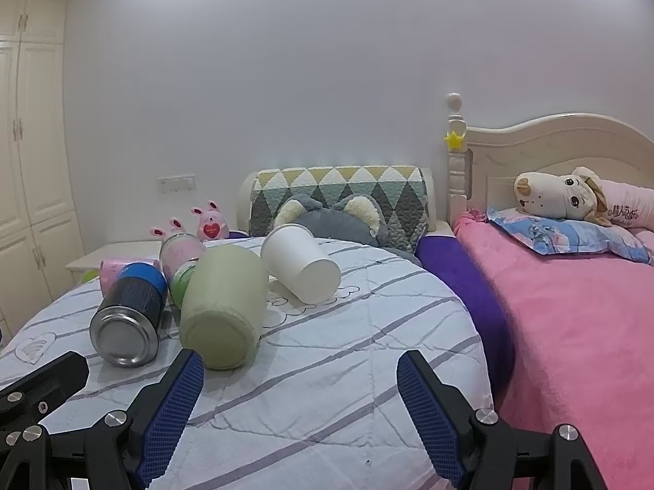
**Question:** Does the width of the white paper cup exceed 100 millimetres?
**Answer:** No

**Question:** What depth would a depth sensor at the camera report for the round quilted counter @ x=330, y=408, in millimeters? Tell me briefly.
**Answer:** 193 millimetres.

**Question:** distance camera the white paper cup
Give it in millimeters. Answer in a sentence.
**Answer:** The camera is 324 millimetres from the white paper cup.

